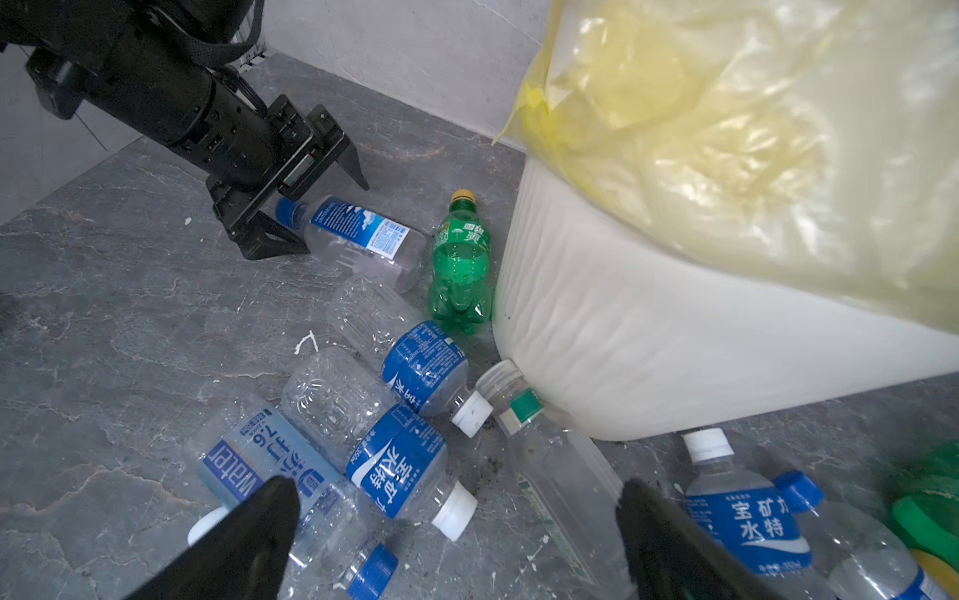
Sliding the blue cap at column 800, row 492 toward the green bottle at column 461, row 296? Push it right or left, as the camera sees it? left
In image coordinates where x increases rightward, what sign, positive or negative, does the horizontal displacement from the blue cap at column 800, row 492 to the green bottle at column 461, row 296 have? negative
